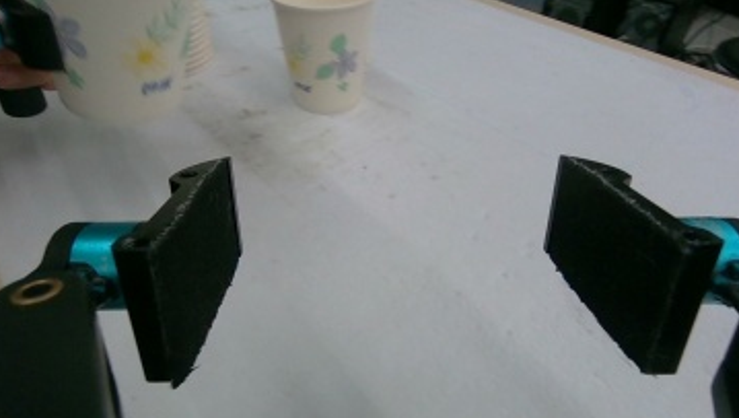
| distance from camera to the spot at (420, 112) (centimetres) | 33.6 |
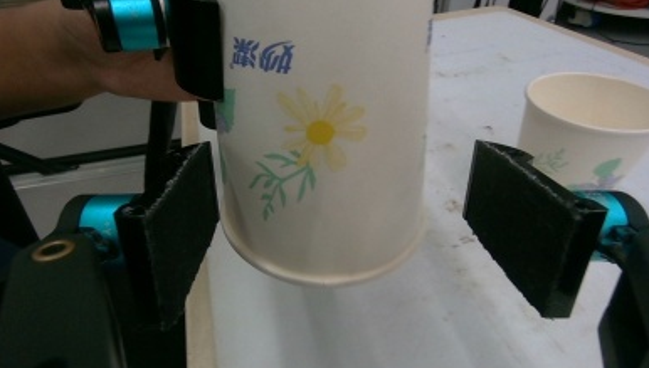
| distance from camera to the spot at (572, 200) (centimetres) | 7.7 |
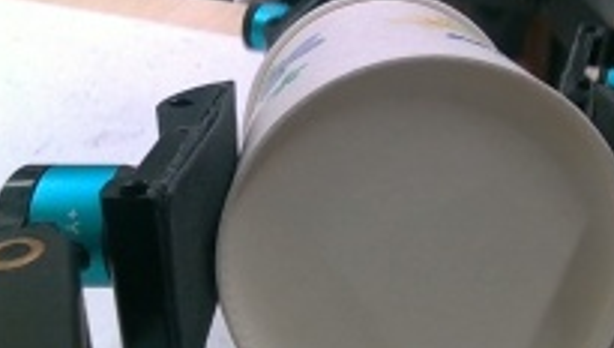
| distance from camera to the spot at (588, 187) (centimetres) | 8.2 |
